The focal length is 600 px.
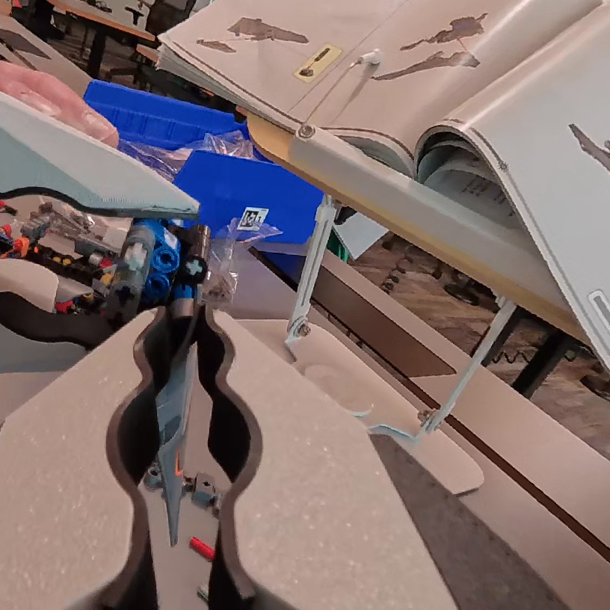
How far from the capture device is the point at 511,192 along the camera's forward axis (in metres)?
0.340

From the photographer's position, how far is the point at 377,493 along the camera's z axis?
8.5cm

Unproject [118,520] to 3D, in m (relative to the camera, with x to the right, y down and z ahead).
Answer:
(-0.025, 0.028, 0.072)

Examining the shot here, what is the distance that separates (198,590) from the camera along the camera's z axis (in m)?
0.269

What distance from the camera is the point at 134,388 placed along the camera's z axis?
9.8 cm

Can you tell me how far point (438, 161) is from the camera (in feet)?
1.316

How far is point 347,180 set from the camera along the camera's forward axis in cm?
42.2

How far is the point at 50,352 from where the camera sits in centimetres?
15.8

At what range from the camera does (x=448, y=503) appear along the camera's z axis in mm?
85

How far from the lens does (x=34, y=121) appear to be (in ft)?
0.462
